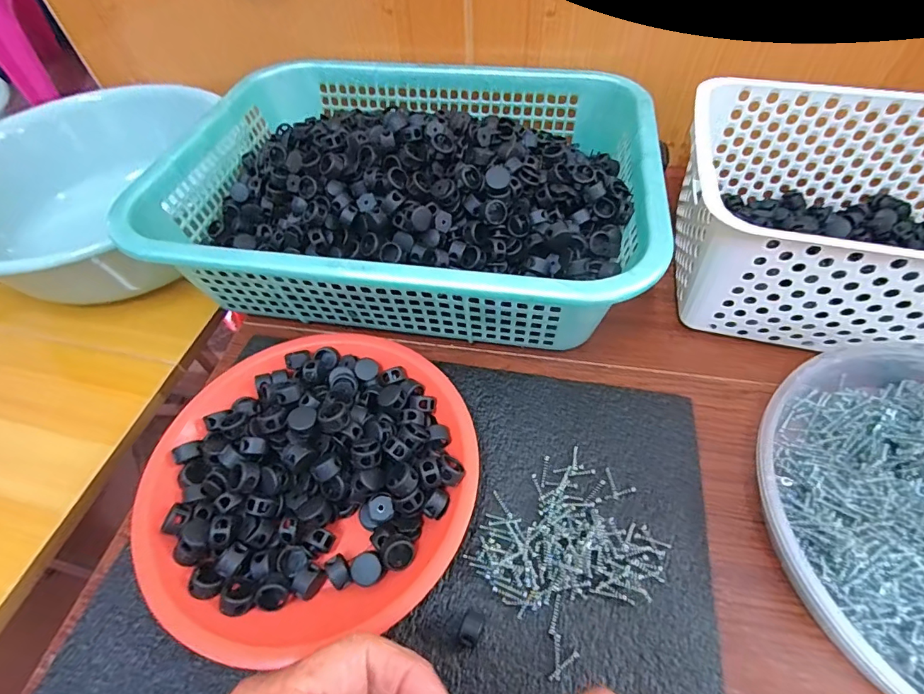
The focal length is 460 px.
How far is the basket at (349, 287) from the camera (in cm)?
39.9
